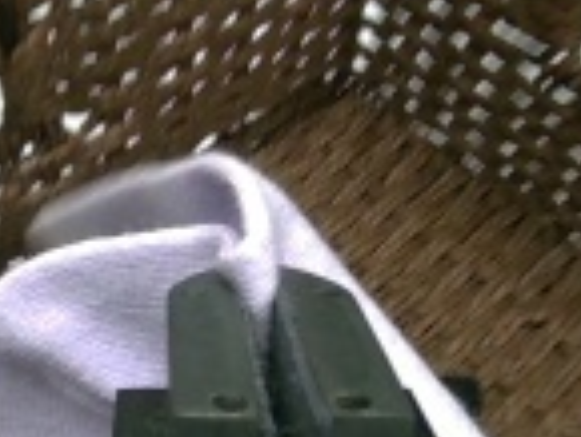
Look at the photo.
Question: Estimate the extra distance from the camera to the surface at (386, 138) compared with the lavender sock at (114, 346). Answer in centimetres. Tell me briefly.
Answer: It's 21.3 cm deeper.

Question: Estimate the extra distance from the camera to the surface at (530, 98) compared with the surface at (58, 186). Answer in centimetres. Tell me briefly.
Answer: It's 4.2 cm deeper.

Question: Estimate the extra distance from the camera to the surface at (458, 74) compared with the surface at (86, 338). Answer in centimetres. Tell me briefly.
Answer: It's 18.9 cm deeper.

Question: Estimate the extra distance from the camera to the surface at (550, 402) compared with the surface at (194, 414). Answer in centimetres. Tell me briefly.
Answer: It's 20.3 cm deeper.

Question: How far off is the lavender sock at (114, 346) from the surface at (86, 338)? Answer in centimetres. Tell me briefly.
Answer: It's about 0.4 cm.

